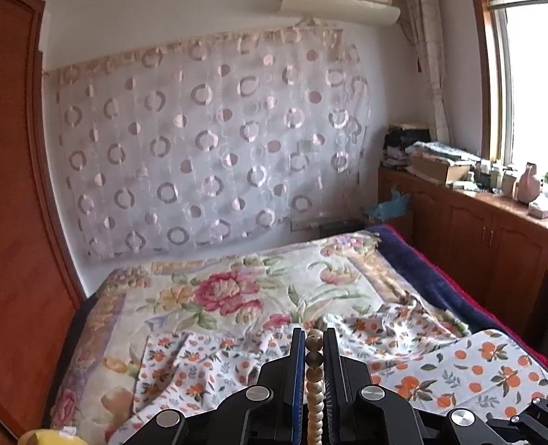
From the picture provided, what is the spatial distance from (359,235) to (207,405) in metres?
1.17

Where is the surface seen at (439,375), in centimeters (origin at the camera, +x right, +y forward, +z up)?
(24.2, 33.3, -22.1)

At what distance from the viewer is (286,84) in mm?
1867

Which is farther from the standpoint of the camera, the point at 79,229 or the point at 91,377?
the point at 79,229

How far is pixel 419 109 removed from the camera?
80.44 inches

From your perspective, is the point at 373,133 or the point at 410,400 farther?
the point at 373,133

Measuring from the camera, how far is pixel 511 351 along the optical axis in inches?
13.00

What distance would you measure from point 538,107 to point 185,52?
2.29 m

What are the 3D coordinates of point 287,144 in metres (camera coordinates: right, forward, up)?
(0.086, 2.011, 0.553)

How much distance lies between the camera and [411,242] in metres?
1.87

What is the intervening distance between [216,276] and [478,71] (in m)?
2.08

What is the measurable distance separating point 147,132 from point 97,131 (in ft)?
1.24

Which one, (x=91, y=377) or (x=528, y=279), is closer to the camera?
(x=91, y=377)

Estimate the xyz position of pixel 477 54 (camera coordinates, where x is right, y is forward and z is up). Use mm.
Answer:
(1309, 1382, 1243)

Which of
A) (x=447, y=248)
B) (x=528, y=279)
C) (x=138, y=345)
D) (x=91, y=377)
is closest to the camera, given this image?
(x=91, y=377)

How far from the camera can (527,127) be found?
4.112ft

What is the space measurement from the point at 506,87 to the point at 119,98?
257.9 cm

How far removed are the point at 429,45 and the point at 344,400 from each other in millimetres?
2323

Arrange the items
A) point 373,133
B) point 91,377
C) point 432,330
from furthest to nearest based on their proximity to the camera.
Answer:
point 373,133
point 432,330
point 91,377

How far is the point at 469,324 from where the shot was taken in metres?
0.75

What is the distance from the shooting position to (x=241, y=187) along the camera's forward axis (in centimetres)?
203.7

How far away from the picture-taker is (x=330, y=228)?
218.9 cm

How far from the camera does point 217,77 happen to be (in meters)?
1.77
